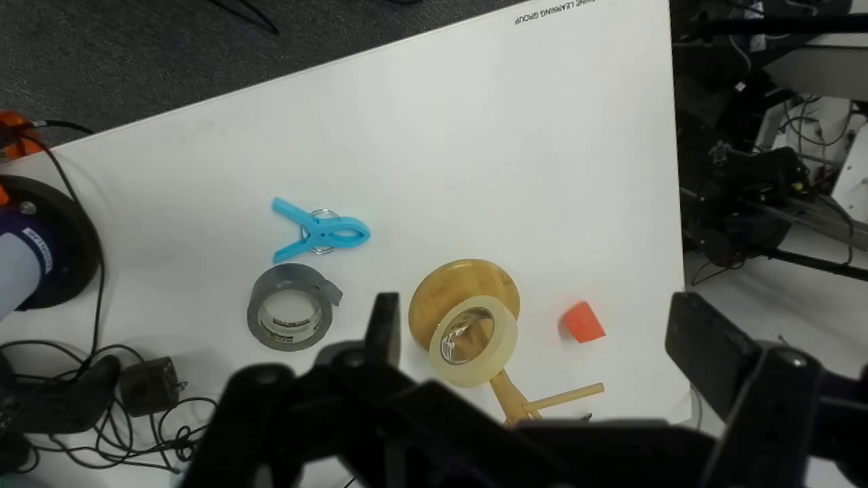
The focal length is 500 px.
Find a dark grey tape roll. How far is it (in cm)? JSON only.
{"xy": [287, 336], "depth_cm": 64.8}
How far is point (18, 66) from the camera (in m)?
1.15
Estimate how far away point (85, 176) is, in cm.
55.2
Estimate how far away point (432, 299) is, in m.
0.69
